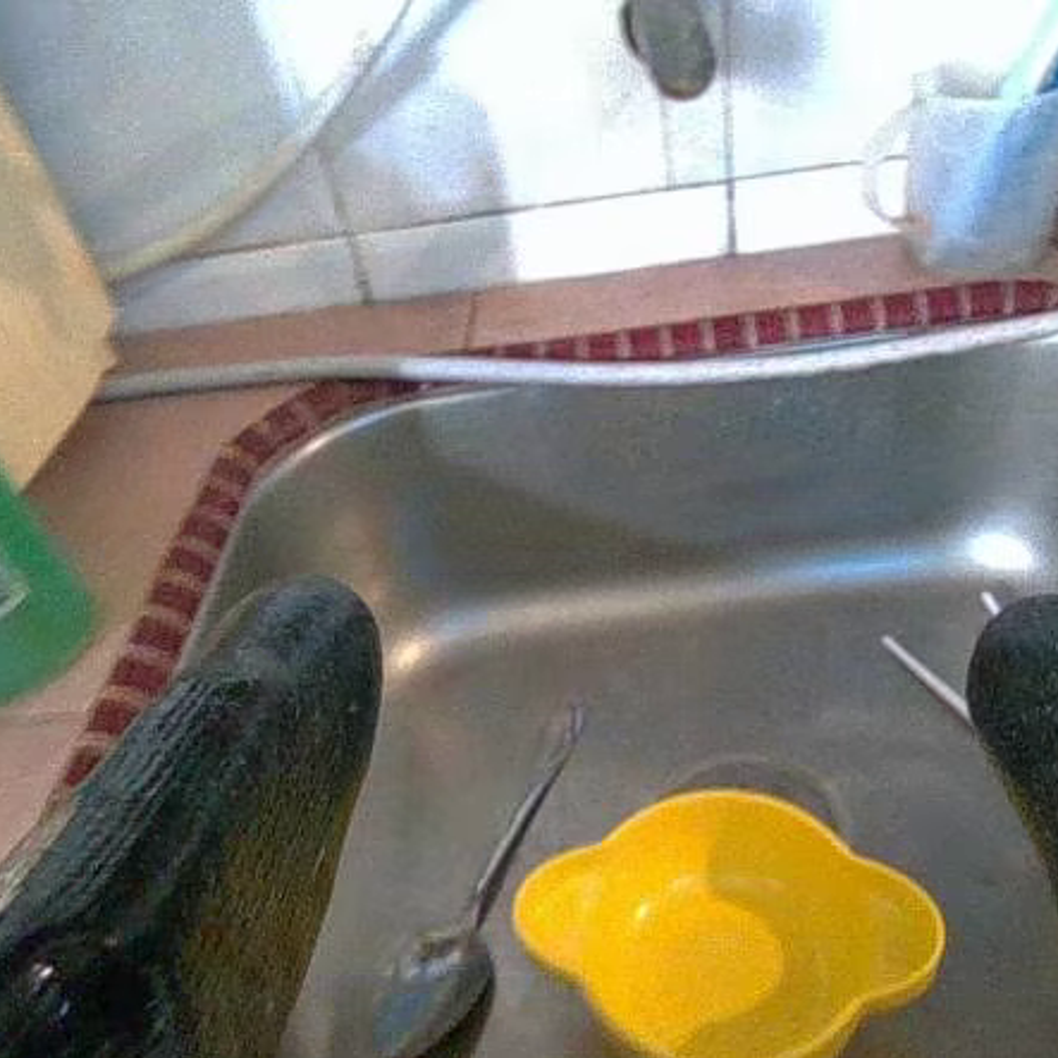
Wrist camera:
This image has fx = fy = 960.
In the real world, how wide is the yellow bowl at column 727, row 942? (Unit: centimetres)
10.9
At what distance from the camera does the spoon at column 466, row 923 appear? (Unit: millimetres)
405
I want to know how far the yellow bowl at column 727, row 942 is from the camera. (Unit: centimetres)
36.7
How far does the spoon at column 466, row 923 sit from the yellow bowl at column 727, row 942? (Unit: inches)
4.4
